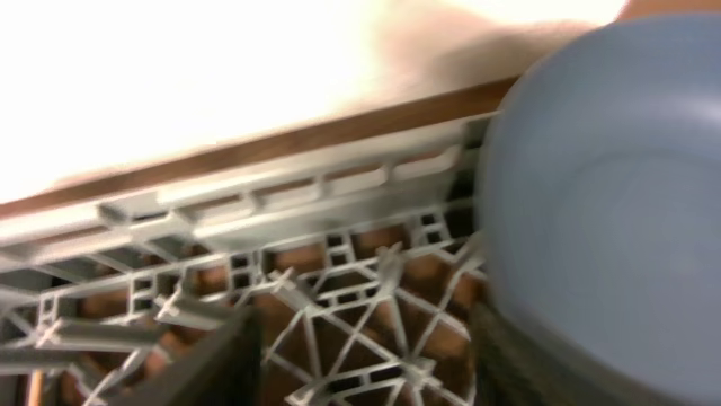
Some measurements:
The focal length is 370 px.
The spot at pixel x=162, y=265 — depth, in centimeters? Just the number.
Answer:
25.1
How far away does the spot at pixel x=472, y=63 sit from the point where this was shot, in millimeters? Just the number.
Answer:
286
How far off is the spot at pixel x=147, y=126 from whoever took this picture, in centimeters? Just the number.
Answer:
25.9
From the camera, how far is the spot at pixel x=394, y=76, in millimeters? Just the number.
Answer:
279
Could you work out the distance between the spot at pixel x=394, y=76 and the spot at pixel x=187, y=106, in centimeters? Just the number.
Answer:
15.2
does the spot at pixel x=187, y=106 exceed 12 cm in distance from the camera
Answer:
yes
